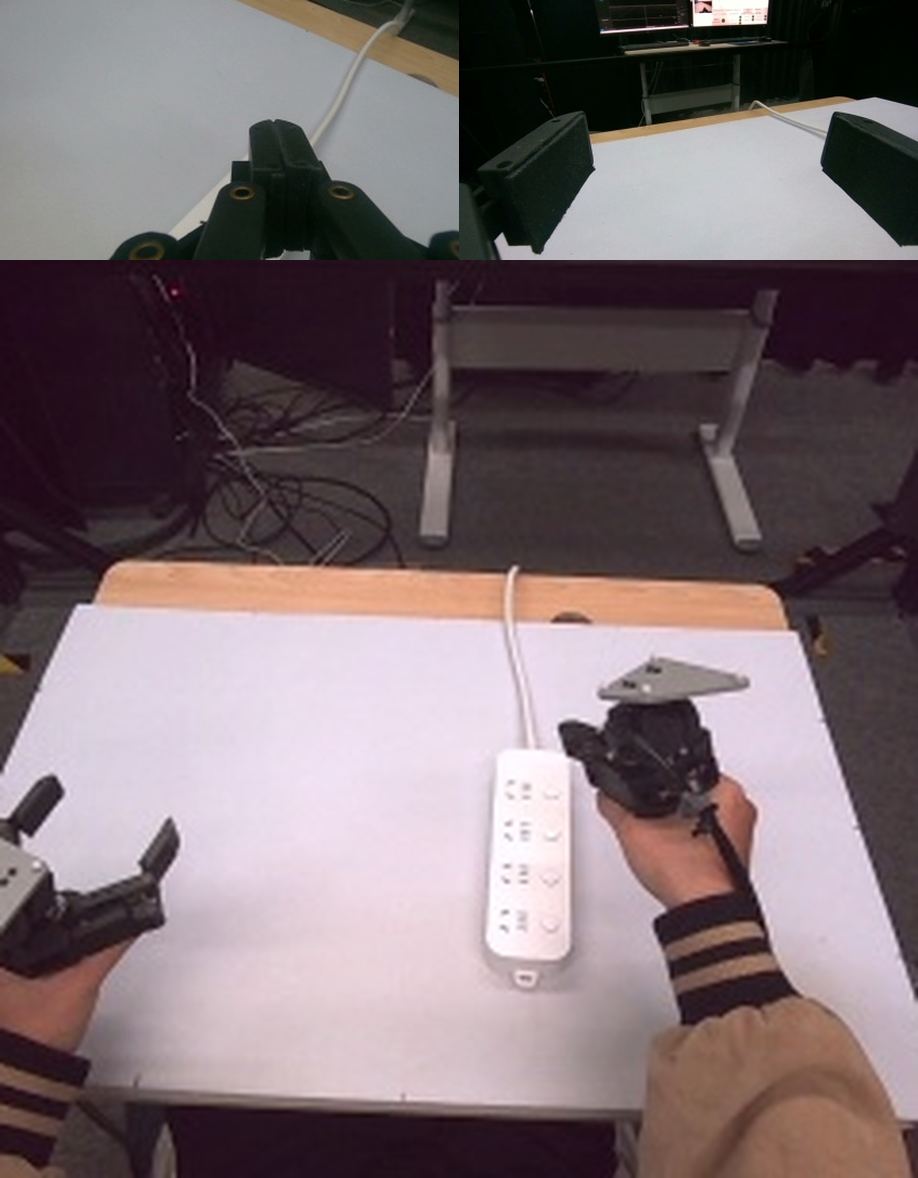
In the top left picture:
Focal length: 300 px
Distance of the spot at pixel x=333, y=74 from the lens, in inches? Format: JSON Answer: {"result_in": 13.3}
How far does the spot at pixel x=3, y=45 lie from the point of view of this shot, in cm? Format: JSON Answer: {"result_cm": 37.6}
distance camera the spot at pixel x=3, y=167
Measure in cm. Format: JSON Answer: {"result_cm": 26.8}
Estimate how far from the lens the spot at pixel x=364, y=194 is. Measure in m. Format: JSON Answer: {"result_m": 0.067}
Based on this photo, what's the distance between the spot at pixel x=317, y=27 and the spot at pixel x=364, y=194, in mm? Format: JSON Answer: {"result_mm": 390}
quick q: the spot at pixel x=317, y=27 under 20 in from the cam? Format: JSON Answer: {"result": true}
